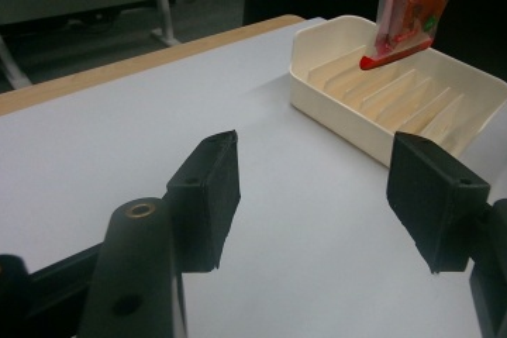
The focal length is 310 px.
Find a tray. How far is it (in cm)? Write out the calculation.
Pixel: (406, 106)
Endpoints: (292, 55), (475, 136)
Span in pixels = √((475 - 292)² + (136 - 55)²) = 200 px
Real span ≈ 24.3 cm
Depth = focal length · real span / span in pixels = 310 · 24.3 / 200 = 37.7 cm
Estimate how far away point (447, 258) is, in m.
0.08
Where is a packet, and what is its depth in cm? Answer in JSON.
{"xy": [402, 33], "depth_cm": 30.3}
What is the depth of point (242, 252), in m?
0.26
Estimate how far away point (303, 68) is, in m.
0.40
